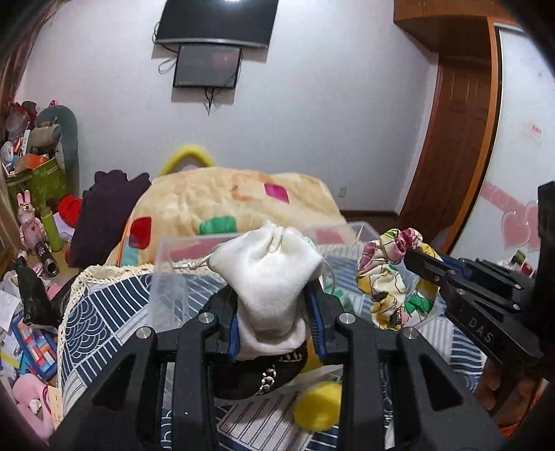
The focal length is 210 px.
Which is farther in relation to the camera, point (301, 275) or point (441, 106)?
point (441, 106)

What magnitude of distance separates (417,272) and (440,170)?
2.126 m

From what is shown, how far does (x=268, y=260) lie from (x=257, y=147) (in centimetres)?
145.0

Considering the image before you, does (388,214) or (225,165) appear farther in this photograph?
(388,214)

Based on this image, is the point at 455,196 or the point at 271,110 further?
the point at 455,196

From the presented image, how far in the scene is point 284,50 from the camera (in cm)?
108.2

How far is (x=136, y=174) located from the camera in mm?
1231

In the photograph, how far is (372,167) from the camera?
181.7 centimetres

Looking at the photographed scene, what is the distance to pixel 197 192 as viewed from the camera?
0.614 meters

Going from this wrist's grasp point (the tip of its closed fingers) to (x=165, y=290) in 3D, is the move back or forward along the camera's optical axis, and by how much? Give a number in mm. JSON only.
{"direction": "forward", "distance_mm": 39}

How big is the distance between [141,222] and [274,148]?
3.822 feet

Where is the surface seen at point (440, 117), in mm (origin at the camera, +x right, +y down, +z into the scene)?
(1620, -1073, 1468)

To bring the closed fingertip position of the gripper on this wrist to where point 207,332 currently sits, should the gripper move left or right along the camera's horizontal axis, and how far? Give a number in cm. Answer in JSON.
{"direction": "left", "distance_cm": 2.6}

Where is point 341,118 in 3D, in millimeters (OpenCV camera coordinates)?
(500, -828, 1477)

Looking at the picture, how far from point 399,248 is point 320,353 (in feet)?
0.414

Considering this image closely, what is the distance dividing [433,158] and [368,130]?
2.594ft

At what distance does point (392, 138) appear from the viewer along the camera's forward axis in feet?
5.602

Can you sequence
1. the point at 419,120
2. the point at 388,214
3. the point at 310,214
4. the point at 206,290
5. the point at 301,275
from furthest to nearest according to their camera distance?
the point at 388,214 > the point at 419,120 > the point at 310,214 > the point at 206,290 > the point at 301,275

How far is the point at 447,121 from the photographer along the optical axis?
4.556 feet

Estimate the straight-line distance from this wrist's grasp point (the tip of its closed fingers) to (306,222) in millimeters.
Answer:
506

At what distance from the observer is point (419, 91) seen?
1488 mm

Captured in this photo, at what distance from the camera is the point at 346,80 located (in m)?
1.303

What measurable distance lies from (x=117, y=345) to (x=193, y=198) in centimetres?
49.4

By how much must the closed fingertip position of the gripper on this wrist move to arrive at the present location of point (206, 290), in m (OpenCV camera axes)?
(-0.086, 0.045, 0.109)

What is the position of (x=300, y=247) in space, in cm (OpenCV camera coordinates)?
(1.0, 1.1, 9.8)

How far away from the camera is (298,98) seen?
1.307 metres

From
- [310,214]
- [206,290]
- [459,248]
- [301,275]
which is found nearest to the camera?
[301,275]
